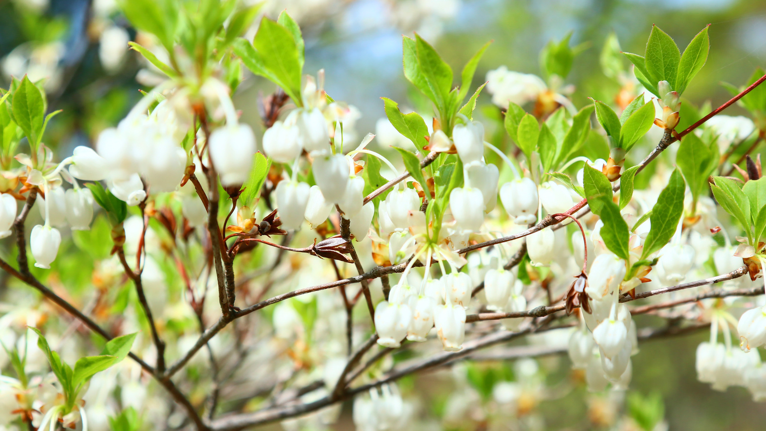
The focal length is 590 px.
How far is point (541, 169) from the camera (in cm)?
12.7
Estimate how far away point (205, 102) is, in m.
0.082
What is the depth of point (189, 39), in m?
0.081
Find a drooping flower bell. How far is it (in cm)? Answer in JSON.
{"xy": [232, 153], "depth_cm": 7.7}
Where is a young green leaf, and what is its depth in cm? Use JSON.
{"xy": [666, 215], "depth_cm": 10.4}
